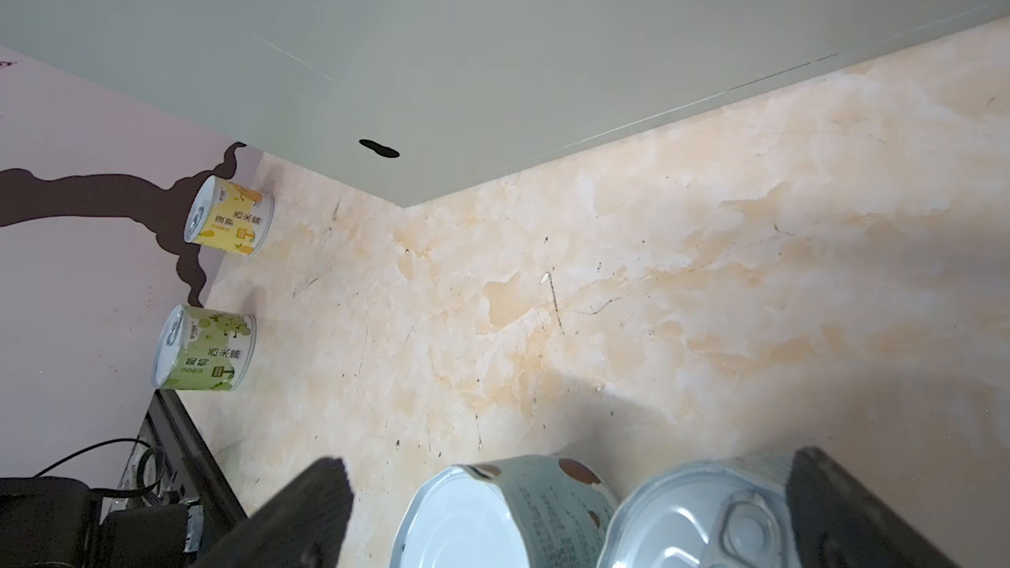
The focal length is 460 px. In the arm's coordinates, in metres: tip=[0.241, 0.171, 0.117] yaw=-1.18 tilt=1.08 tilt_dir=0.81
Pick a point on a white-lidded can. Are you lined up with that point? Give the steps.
White-lidded can: at (501, 531)
Where the gripper would land, going straight down: (661, 471)
Offset right in the image ≈ -0.060 m
Offset up in the image ≈ -0.016 m
Image right, in the arm's axes = (cos(yaw), sin(yaw)) = (cos(-1.18), sin(-1.18)) = (0.381, -0.925)
Image up, in the arm's axes = (-sin(yaw), cos(yaw)) = (0.925, 0.381)
Move = offset right × image right + offset up × image up = -0.060 × (0.381, -0.925) + (-0.016) × (0.925, 0.381) = (-0.038, 0.049) m
Goal = tip + move = (0.241, 0.171) + (-0.038, 0.049) = (0.203, 0.220) m
Length of the move = √((-0.038)² + 0.049²) = 0.062 m
Lined up (within 0.02 m)? 0.062 ≥ 0.02, so no
